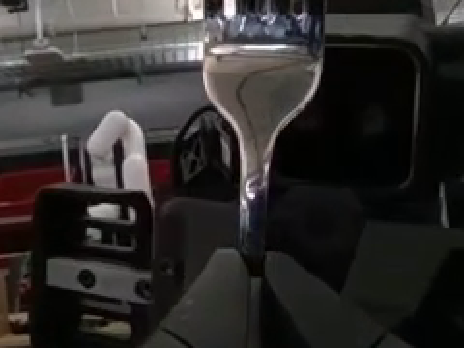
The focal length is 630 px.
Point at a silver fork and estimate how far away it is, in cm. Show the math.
Position in the image: (263, 39)
Opposite edges: (205, 51), (321, 51)
Apparent size = 321 - 205 = 116 px
True size ≈ 2.0 cm
Distance from the camera = focal length * true size / apparent size = 630 * 2.0 / 116 = 10.9 cm
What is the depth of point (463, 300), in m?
0.148
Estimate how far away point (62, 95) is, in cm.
518.4
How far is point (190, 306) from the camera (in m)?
0.082
